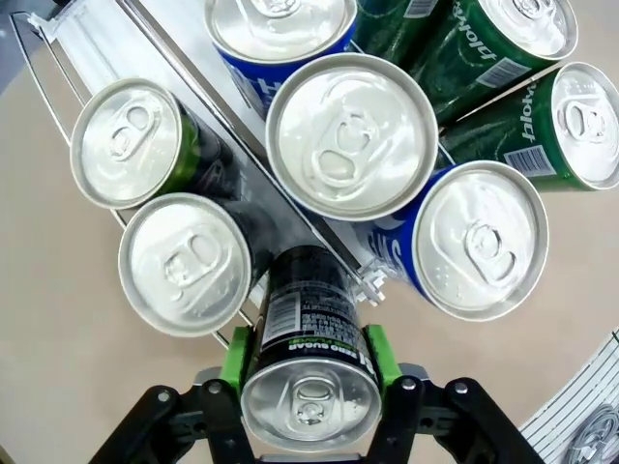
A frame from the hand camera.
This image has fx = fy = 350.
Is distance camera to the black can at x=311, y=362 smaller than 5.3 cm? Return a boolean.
false
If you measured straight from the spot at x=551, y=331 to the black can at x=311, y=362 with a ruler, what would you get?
around 26.6 cm
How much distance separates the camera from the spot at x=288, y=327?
around 12.9 cm
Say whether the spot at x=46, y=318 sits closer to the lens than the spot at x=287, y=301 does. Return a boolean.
false
